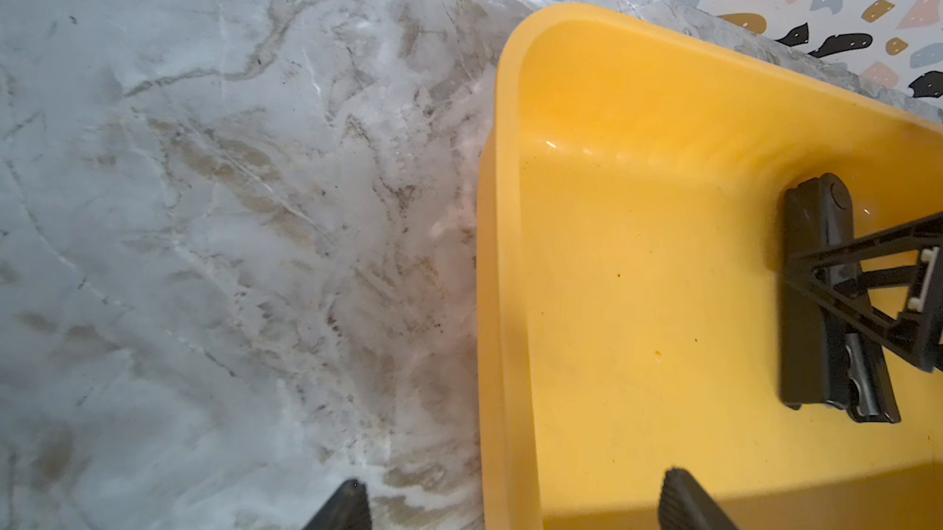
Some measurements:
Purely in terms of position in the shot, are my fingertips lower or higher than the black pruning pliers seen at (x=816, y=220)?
lower
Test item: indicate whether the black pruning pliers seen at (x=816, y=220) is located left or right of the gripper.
right
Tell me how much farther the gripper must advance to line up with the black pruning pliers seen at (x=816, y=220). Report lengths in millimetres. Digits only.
172
